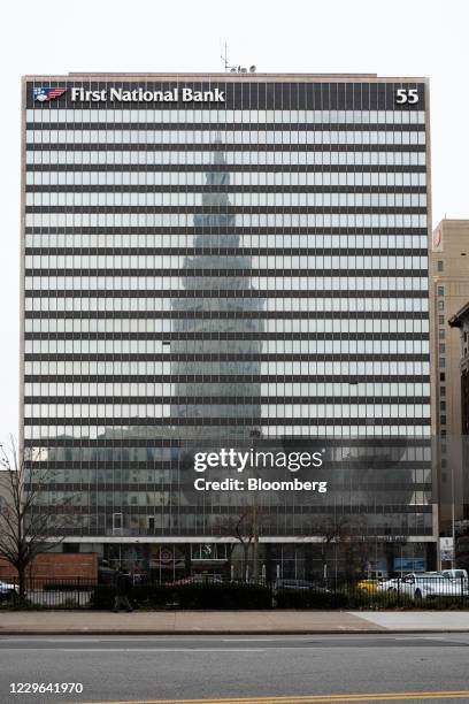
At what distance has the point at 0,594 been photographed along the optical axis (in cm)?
4300

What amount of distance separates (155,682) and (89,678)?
49.1 inches

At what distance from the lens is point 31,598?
43.5m

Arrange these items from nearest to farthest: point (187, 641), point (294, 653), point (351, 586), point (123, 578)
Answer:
point (294, 653)
point (187, 641)
point (123, 578)
point (351, 586)

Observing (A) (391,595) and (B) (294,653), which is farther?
(A) (391,595)

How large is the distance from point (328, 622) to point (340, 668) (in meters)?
14.0

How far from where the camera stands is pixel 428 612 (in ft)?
132

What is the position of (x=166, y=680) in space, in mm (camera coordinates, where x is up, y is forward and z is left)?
(-5599, 19703, 1167)

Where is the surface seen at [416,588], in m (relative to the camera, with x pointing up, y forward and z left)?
(-10.04, 49.09, -7.74)

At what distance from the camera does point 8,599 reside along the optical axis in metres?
41.8

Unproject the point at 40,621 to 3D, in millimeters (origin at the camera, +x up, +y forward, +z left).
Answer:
(-8278, 35469, 5948)

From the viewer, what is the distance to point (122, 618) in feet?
120

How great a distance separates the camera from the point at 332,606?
135ft

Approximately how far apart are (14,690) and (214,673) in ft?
12.7

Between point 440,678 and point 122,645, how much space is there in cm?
979

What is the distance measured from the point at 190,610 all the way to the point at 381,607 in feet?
22.6

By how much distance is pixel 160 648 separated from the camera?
26.7 meters

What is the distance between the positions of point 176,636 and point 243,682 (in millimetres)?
12494

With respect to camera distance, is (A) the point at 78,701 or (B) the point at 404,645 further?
(B) the point at 404,645

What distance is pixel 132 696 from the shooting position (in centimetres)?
1770

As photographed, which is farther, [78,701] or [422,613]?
[422,613]

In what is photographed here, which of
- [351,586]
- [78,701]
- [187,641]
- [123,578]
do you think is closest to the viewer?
[78,701]

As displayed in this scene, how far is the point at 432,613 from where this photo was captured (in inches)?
1561
